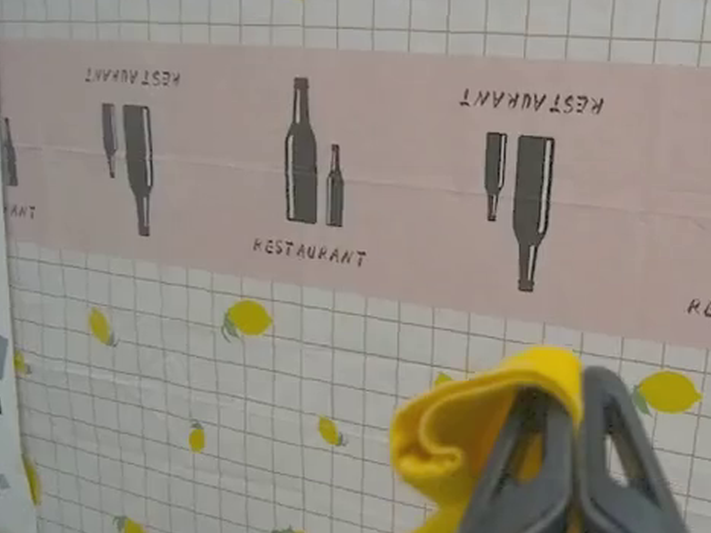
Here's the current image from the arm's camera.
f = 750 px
distance from camera to pixel <620, 192>: 800 millimetres
pixel <168, 443> observed depth: 1234 millimetres
camera proximity pixel <82, 55> vs pixel <349, 288>: pixel <349, 288>
range pixel <168, 443> to pixel <82, 55>: 580 millimetres
distance camera to pixel <472, 346>: 927 millimetres
pixel <34, 326> observed depth: 1350 millimetres
